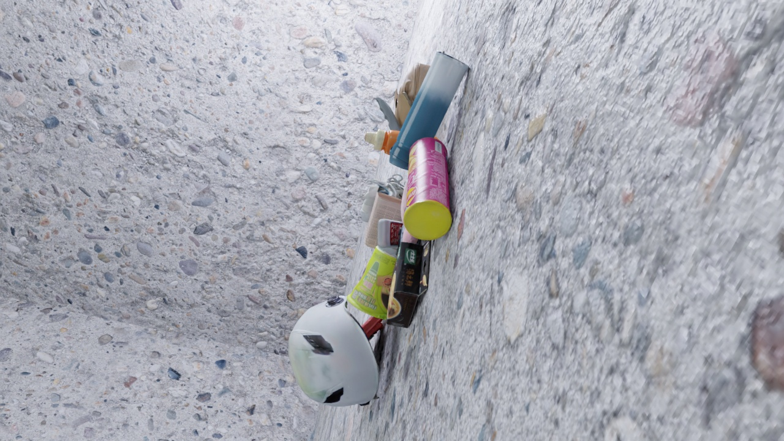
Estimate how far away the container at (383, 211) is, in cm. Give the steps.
Opposite edges: (388, 195), (373, 248)
Physical size across the view ≈ 12.0 cm
Apparent size = sqrt((388 - 373)^2 + (248 - 195)^2) = 55 px
Focal length ≈ 560 px
Depth = focal length * physical size / apparent size = 560 * 12.0 / 55 = 122.2 cm
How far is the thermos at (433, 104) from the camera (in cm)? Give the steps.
Opposite edges: (453, 58), (400, 168)
Physical size across the view ≈ 22.3 cm
Apparent size = sqrt((453 - 400)^2 + (168 - 58)^2) = 122 px
Depth = focal length * physical size / apparent size = 560 * 22.3 / 122 = 102.4 cm
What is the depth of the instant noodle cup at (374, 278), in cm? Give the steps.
Opposite edges: (393, 254), (362, 312)
Physical size across the view ≈ 13.0 cm
Apparent size = sqrt((393 - 362)^2 + (312 - 254)^2) = 66 px
Depth = focal length * physical size / apparent size = 560 * 13.0 / 66 = 110.3 cm
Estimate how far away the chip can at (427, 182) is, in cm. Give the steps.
Opposite edges: (421, 138), (429, 240)
Physical size across the view ≈ 16.7 cm
Apparent size = sqrt((429 - 421)^2 + (240 - 138)^2) = 102 px
Depth = focal length * physical size / apparent size = 560 * 16.7 / 102 = 91.7 cm
